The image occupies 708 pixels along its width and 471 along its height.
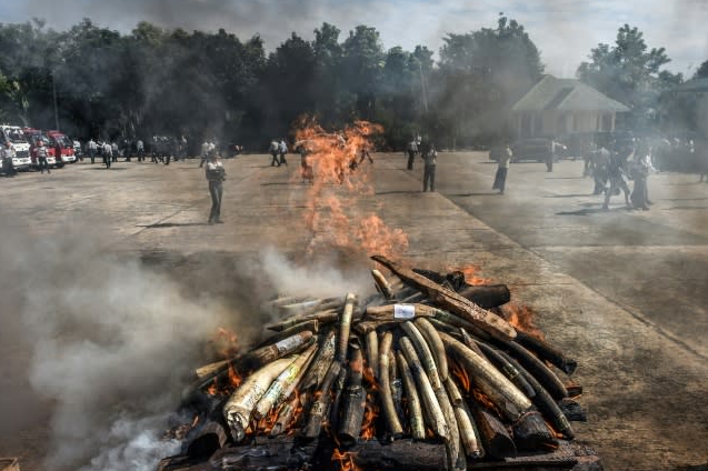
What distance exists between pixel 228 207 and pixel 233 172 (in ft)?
41.8

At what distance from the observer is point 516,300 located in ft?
27.5

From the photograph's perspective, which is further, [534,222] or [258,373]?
[534,222]

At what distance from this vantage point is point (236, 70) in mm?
27121

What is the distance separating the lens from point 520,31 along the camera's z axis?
157ft

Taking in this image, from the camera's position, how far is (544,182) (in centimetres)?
2516

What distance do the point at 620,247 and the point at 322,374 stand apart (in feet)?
32.1

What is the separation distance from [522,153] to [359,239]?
24992 millimetres

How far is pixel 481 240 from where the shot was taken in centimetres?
1276

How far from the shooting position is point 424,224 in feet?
48.2

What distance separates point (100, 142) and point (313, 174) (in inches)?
815

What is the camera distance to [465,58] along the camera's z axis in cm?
2467

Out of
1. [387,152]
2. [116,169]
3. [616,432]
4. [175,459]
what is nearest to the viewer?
[175,459]

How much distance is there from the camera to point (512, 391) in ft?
12.5

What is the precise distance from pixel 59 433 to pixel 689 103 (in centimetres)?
3832

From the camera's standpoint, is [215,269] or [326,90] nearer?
[215,269]

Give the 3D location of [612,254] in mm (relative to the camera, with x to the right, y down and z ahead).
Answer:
(5129, 386, 11288)

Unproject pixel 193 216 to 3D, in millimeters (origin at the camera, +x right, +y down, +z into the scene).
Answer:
(-4521, -545, 16408)

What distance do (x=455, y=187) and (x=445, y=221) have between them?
8360mm

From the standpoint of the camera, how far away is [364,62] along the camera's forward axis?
20.1m

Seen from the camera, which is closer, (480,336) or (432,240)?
(480,336)

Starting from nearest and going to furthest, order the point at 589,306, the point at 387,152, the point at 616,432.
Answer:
the point at 616,432 → the point at 589,306 → the point at 387,152

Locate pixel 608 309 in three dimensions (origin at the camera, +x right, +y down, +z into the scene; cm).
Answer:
(359, 104, 801)
